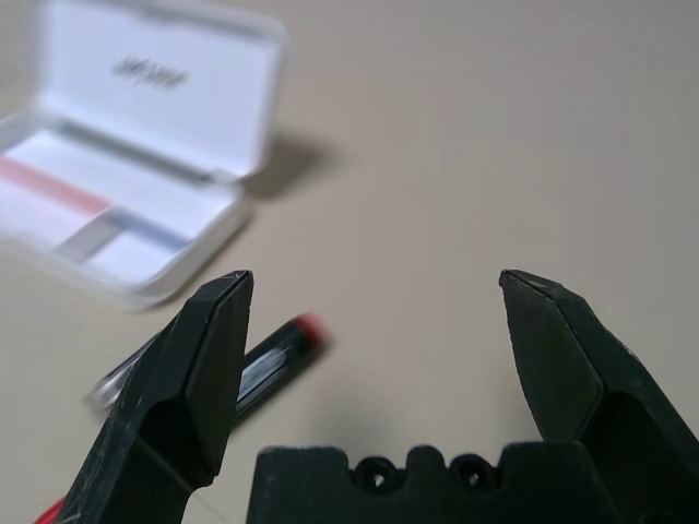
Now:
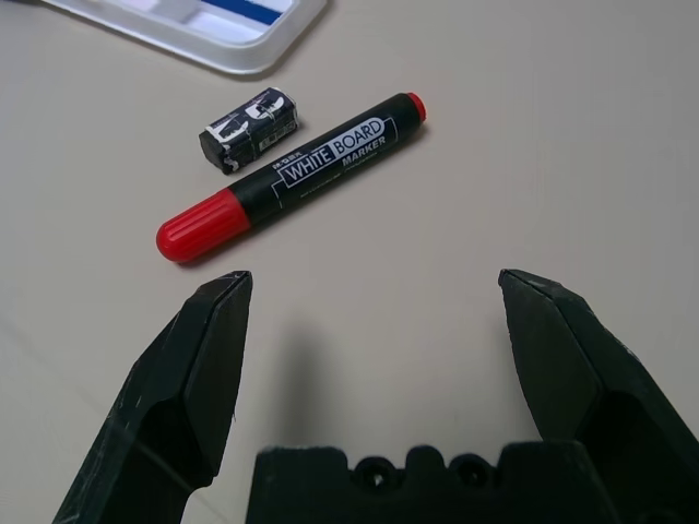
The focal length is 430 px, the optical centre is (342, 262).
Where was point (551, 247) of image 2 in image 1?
hidden
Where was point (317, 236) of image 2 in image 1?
[221, 492]
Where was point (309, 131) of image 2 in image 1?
hidden
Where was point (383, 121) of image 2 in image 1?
[283, 351]
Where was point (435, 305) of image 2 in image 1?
out of view
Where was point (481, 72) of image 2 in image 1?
[381, 264]
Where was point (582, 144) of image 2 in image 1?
[486, 328]
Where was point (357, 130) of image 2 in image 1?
[253, 369]
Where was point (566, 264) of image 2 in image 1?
hidden
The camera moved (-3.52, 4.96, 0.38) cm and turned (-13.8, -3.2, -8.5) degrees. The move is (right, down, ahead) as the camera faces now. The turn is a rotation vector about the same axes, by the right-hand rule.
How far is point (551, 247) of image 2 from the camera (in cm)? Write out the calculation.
Match in image 1: hidden, so can't triangulate
Depth ≈ 17.5 cm
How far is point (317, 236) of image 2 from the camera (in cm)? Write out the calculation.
Match in image 1: (221, 492)
Lens distortion: small
Corrected for the turn = (221, 492) rotated by (13.8, 3.2, 8.5) degrees = (234, 354)
Disparity in y = 354 - 236 = 118 px
Pixels from centre = 354 - 262 = 92 px
Depth = (focal length × move down - pixels from centre × move ahead) / disparity = (430 × 4.96 - 92 × 0.38) / 118 = (2132.8 - 34.96) / 118 = 2097.84 / 118 = 17.8 cm
